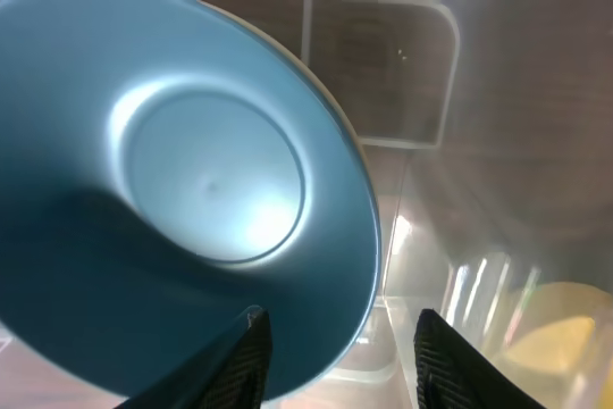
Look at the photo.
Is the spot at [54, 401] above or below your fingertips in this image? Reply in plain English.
In the image, the spot at [54, 401] is below the fingertips.
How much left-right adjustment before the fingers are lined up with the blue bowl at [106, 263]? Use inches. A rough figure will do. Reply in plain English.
Should be 5 in left.
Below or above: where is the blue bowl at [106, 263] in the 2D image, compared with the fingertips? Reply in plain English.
In the 2D image, the blue bowl at [106, 263] is above the fingertips.
